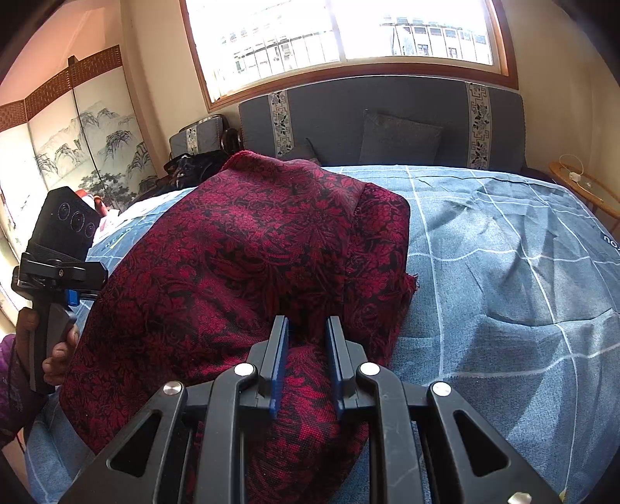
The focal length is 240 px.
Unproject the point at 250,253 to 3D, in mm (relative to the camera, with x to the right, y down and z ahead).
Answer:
(-35, -6, 141)

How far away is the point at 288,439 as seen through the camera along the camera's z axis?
0.072 meters

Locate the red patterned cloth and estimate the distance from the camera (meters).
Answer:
[248, 264], 0.139 meters

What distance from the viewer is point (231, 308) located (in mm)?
126

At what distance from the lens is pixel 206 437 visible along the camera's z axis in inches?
1.76

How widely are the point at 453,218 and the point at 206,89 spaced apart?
183.5cm

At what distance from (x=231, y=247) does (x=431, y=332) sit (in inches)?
5.78

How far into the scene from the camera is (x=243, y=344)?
0.114 meters

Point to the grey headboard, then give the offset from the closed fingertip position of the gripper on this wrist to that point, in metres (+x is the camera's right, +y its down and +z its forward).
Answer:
(413, 97), offset (0.474, -0.794, 0.688)

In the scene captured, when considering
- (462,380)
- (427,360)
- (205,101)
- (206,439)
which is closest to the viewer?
(206,439)

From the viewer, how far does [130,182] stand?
1551 mm

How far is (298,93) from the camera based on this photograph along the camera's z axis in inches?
40.37

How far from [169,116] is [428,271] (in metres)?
2.225

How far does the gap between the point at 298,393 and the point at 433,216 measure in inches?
10.05

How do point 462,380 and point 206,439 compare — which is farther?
point 462,380

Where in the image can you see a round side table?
(585, 190)

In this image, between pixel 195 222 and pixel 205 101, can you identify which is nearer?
pixel 195 222

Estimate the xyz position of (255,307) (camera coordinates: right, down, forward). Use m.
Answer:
(-0.031, 0.025, 0.133)

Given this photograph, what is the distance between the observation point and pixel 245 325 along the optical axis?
12.3cm

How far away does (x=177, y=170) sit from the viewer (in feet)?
3.435

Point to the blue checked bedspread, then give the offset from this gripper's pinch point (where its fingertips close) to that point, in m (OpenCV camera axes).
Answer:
[504,271], offset (0.183, -0.029, 0.041)
